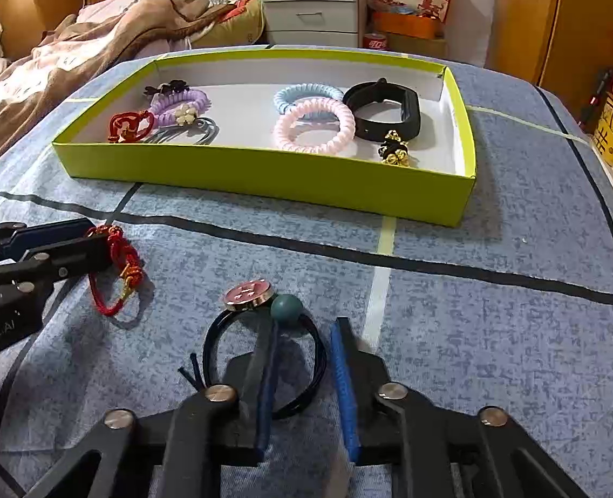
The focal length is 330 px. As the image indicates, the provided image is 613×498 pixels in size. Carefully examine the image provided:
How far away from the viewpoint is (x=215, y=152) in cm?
15.5

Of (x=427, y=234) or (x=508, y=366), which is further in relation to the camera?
(x=427, y=234)

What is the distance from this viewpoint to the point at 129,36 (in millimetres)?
607

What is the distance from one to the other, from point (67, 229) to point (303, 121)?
165 millimetres

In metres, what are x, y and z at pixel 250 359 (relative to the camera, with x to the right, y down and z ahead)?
(-0.017, 0.034, 0.096)

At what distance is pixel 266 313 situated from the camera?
0.12m

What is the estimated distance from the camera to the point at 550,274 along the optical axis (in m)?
0.13

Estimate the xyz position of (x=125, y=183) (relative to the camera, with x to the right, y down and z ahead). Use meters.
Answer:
(-0.119, -0.043, 0.192)

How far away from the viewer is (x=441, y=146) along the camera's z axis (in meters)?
0.20

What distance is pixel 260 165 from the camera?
0.509 ft

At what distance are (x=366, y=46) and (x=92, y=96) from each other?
1246mm

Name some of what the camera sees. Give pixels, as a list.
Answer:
- black hair tie (320, 359)

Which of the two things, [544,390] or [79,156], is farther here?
[79,156]

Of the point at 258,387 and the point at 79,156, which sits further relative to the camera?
the point at 79,156

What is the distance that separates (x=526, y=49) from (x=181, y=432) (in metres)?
1.20

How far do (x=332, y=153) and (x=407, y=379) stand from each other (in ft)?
0.41

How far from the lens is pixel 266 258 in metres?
0.15

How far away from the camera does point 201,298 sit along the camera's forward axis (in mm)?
137
